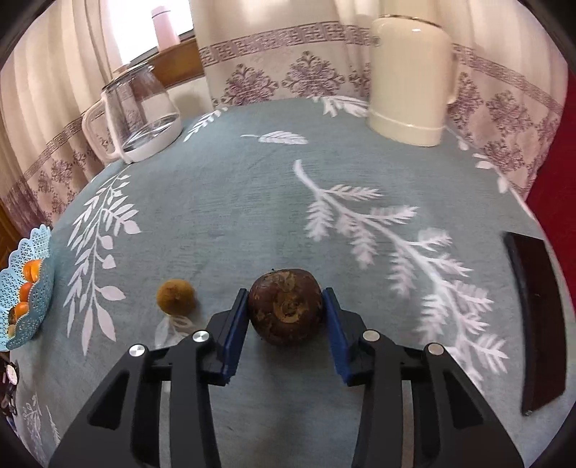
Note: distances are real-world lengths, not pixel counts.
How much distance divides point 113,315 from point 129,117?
379mm

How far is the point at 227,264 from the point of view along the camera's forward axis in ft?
0.531

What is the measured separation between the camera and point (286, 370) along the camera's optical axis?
108 mm

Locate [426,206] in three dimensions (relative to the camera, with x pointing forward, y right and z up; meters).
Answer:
(0.171, 0.127, 0.028)

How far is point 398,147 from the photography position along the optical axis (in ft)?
0.799

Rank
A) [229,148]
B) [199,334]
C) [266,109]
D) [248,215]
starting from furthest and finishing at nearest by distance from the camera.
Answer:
[266,109]
[229,148]
[248,215]
[199,334]

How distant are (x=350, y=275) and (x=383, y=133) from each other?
0.234m

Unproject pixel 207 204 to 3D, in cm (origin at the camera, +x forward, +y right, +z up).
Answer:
(21.1, -7.9, 3.3)

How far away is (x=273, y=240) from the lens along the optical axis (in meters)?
0.170

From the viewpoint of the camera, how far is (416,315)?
0.115 metres

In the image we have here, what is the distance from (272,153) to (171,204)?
5.26 inches

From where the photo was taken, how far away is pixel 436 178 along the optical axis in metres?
0.195

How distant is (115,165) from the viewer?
373mm

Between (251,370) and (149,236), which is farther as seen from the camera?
(149,236)

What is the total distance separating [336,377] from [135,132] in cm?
50.8

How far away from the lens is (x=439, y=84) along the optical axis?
18.2 cm

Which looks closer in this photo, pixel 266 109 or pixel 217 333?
pixel 217 333
